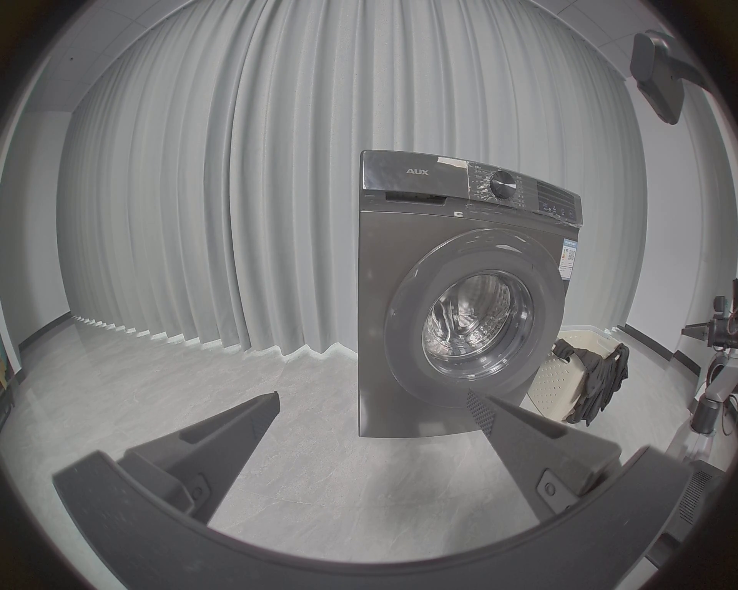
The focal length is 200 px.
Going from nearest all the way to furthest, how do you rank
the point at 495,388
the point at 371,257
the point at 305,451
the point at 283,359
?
the point at 371,257 < the point at 495,388 < the point at 305,451 < the point at 283,359

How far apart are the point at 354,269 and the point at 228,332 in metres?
0.831

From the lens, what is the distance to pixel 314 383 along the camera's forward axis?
872mm

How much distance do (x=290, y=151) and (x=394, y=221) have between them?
772mm

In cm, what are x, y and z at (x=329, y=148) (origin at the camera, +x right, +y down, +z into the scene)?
(-17.7, -67.1, 78.4)

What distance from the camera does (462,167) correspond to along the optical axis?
0.339m

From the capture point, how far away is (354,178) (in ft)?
2.620

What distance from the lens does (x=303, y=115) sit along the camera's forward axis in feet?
2.228

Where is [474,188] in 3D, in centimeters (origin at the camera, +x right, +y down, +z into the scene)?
(21.2, -21.3, 34.5)

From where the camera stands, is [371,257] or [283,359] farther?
[283,359]

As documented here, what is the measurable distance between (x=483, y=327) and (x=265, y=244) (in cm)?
94.4

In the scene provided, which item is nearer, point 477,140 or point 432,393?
point 432,393

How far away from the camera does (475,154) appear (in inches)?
29.73

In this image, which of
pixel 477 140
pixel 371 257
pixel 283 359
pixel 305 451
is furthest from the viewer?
pixel 283 359

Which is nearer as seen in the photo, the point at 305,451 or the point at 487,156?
the point at 305,451

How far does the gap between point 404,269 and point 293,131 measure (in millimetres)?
869

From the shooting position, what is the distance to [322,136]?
744 millimetres

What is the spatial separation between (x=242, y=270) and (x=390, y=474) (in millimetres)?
1053

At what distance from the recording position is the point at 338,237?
902mm

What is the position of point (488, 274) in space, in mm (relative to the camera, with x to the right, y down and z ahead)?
(274, -46, 417)

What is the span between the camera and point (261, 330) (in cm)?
103.4

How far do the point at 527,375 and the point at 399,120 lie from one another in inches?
42.06

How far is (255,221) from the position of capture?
85.6 centimetres
